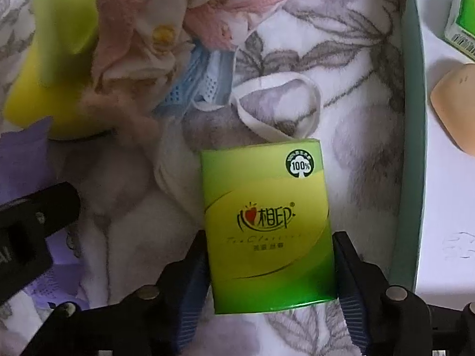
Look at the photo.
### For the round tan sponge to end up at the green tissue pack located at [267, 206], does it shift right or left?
left

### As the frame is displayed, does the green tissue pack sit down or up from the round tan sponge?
down

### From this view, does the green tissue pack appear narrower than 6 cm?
yep

